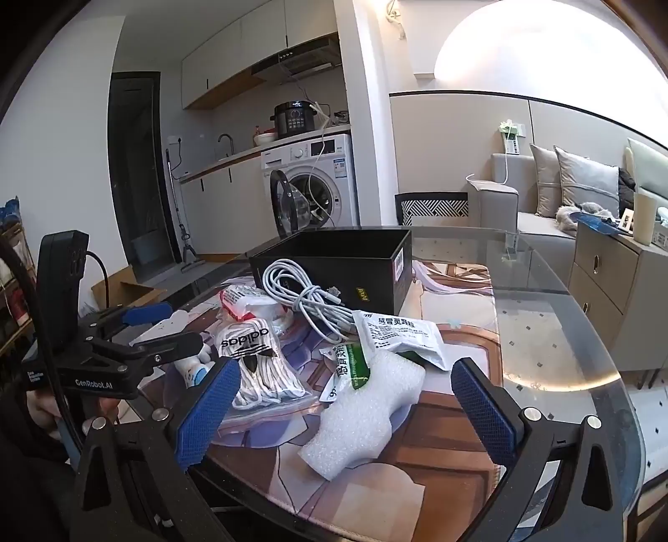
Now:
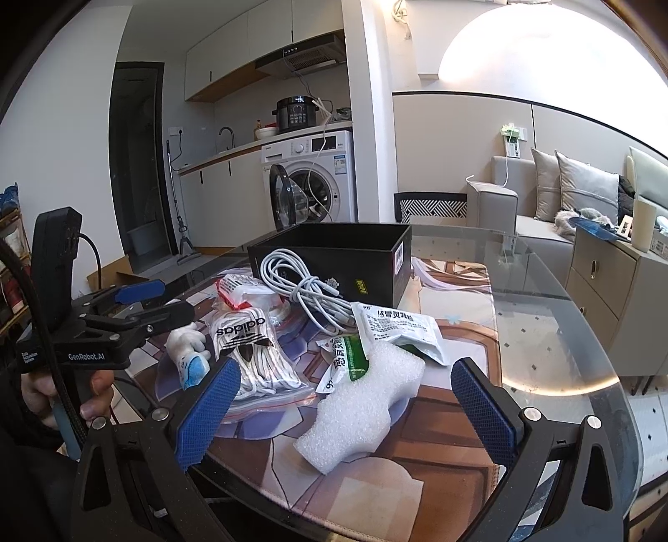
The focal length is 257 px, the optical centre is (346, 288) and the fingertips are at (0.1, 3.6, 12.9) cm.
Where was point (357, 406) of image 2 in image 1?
[358, 414]
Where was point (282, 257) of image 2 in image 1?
[283, 267]
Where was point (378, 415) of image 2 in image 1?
[378, 423]
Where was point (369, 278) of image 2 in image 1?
[369, 286]
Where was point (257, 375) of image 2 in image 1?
[262, 386]
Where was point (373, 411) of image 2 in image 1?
[374, 419]
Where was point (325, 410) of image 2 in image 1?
[328, 418]
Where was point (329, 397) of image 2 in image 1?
[331, 405]
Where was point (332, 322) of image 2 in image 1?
[334, 331]
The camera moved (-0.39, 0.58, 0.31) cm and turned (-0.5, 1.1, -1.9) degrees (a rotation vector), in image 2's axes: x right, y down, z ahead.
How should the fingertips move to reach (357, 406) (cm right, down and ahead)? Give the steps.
Same point in image 1: (358, 414)
Lens distortion: small
With the camera's turn undone = (358, 414) rotated by (0.5, -1.1, 1.9) degrees = (349, 411)
Disparity in x = 349 − 357 = -8 px, too small to triangulate
Estimated depth ≈ 13.3 cm
Right of the camera ≈ 0.6 cm
Down from the camera ≈ 6.6 cm
From the fingertips = (right, down, depth) − fingertips = (0.6, 6.6, 13.3) − (0.1, 3.6, 12.9) = (0.5, 3.0, 0.4) cm
Would the fingertips close on that exact spot? no
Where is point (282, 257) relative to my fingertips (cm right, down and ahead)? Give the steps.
Same point in image 1: (283, 267)
Lens distortion: small
With the camera's turn undone = (283, 267) rotated by (0.5, -1.1, 1.9) degrees = (278, 262)
Disparity in y = 262 − 257 = 5 px, too small to triangulate
Estimated depth ≈ 26.9 cm
Right of the camera ≈ -6.9 cm
Down from the camera ≈ -3.4 cm
From the fingertips = (right, down, depth) − fingertips = (-6.9, -3.4, 26.9) − (0.1, 3.6, 12.9) = (-7.0, -7.0, 14.0) cm
Would the fingertips close on that exact spot? no
